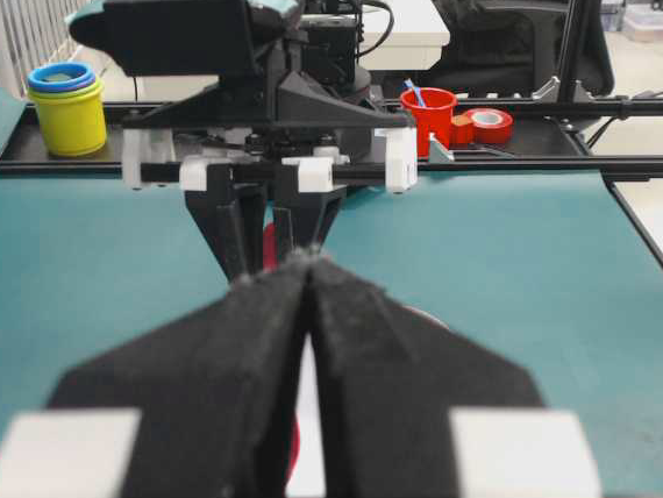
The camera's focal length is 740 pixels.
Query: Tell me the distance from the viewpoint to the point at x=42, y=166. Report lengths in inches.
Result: around 31.3 inches
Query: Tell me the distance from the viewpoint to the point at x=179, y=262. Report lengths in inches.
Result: around 26.0 inches
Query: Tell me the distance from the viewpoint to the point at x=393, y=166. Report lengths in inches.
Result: around 13.0 inches
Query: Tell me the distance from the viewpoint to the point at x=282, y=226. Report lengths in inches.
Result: around 13.7 inches
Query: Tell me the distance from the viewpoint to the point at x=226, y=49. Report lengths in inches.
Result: around 10.7 inches
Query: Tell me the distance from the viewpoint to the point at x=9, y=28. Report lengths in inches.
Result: around 35.4 inches
